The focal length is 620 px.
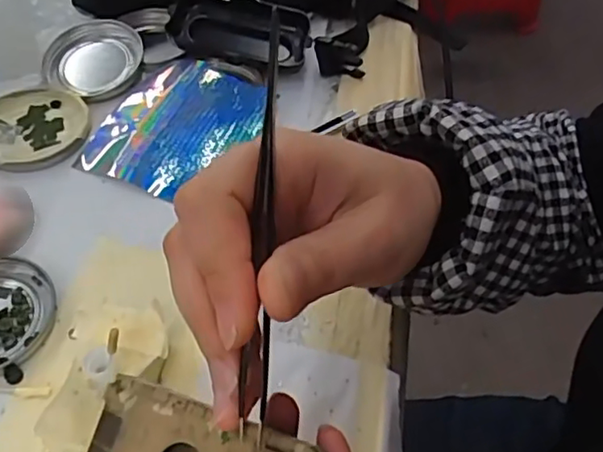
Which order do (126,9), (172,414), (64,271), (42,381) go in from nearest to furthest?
(172,414) → (42,381) → (64,271) → (126,9)

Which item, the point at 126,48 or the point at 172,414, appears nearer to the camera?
the point at 172,414

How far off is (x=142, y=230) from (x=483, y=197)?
21.8cm

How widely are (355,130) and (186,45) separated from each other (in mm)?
254

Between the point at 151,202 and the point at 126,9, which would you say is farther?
the point at 126,9

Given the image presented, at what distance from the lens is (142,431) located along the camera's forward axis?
0.214 m

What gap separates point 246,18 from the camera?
1.654 feet

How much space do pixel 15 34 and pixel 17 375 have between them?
297 millimetres

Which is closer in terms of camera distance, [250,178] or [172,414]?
[250,178]

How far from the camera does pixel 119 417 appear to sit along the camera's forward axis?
22.0cm

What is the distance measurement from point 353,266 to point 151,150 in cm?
27.8

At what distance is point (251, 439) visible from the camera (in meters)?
0.188

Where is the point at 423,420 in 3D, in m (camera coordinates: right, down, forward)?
(0.103, 0.163, 0.519)

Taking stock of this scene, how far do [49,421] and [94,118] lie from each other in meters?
0.250

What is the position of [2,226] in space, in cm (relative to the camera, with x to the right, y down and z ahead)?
(-18.5, 0.0, 38.4)

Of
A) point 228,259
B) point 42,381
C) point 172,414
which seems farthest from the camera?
point 42,381

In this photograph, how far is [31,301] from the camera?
14.17 inches

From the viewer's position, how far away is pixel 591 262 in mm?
374

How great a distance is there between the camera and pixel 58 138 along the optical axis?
450 mm

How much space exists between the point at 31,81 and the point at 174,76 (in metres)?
0.116

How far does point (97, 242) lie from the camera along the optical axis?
1.256ft

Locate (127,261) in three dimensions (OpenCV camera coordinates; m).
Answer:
(-0.105, 0.021, 0.374)

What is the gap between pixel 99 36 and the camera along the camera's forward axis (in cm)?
51.5
